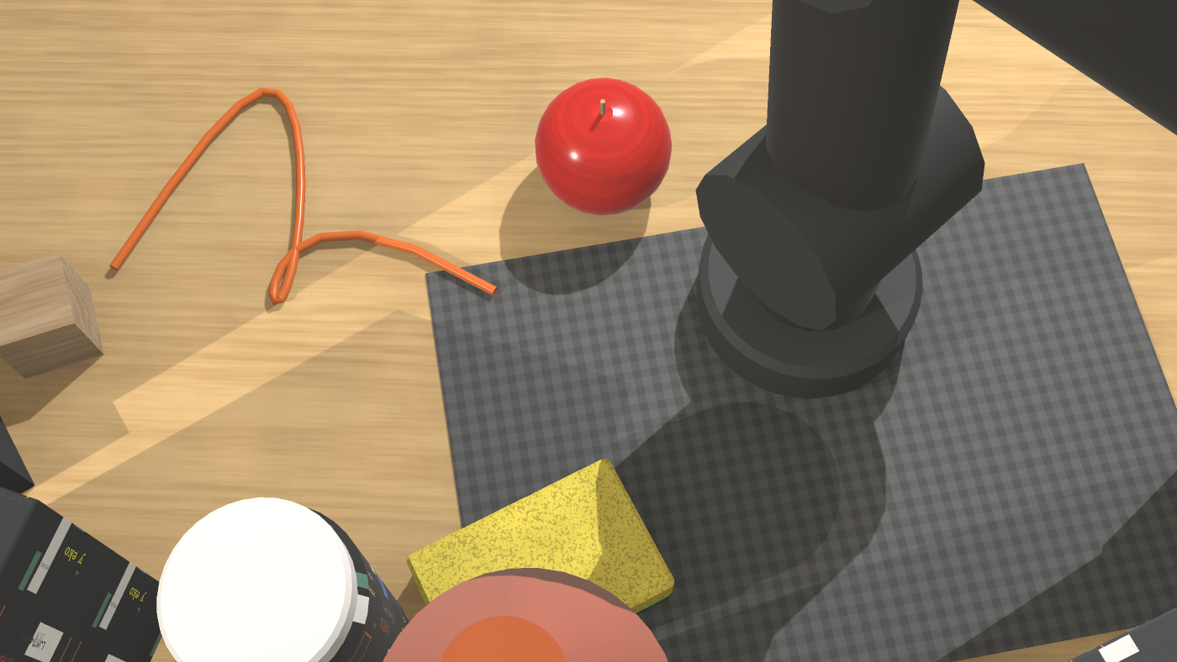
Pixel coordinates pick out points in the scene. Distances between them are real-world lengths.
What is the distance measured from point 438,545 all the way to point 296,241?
188mm

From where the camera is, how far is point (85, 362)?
0.66 meters

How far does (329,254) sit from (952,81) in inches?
13.80

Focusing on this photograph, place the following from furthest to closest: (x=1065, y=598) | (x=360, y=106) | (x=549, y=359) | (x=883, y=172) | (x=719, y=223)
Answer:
(x=360, y=106), (x=549, y=359), (x=1065, y=598), (x=719, y=223), (x=883, y=172)

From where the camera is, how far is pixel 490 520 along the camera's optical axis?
1.962 feet

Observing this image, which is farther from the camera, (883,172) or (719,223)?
(719,223)

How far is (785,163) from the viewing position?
1.687ft

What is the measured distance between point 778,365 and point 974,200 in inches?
6.23

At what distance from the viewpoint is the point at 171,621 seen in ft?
1.53

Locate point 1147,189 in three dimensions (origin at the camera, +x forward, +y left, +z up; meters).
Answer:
(0.692, -0.295, 0.075)

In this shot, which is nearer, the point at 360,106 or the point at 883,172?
the point at 883,172

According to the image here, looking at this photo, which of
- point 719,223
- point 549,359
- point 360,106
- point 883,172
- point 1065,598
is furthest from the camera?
point 360,106

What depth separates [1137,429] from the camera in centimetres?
63.9

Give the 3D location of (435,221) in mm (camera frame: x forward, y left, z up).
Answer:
(691, 80, 58)

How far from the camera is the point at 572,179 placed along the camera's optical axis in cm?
64.6

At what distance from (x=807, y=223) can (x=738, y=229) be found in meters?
0.05

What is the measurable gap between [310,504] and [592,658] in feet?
1.08

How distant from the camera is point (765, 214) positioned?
52.6 cm

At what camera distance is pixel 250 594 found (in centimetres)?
47.0

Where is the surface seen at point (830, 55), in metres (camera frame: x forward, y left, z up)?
(0.442, -0.082, 0.093)

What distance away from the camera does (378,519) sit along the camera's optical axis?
24.75 inches

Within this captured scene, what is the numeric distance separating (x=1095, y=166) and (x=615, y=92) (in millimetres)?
263
